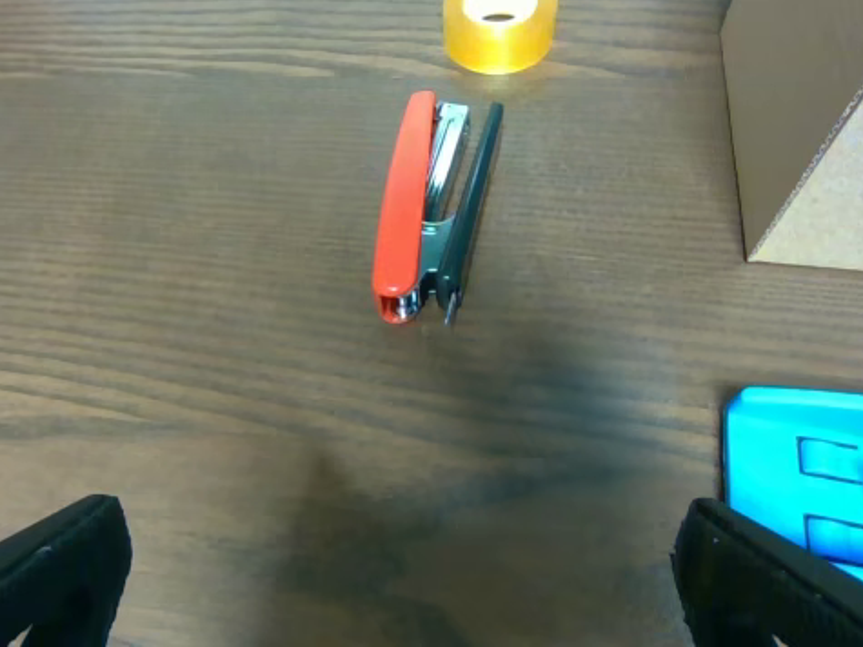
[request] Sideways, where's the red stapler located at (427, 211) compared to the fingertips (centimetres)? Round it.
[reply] Best guess: 1 cm to the right.
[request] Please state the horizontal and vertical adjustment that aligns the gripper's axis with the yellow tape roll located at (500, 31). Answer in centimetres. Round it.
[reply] Move 5 cm to the right and 7 cm up.
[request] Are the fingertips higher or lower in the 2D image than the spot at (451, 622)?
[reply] In the 2D image, the fingertips appear higher than the spot at (451, 622).
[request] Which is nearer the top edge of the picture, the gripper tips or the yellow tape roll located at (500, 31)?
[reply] The yellow tape roll located at (500, 31) is nearer the top of the picture than the gripper tips.
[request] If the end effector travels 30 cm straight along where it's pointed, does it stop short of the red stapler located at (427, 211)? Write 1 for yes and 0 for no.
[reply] 0
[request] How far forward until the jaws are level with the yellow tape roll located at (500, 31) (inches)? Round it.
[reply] That'd be 9 in.
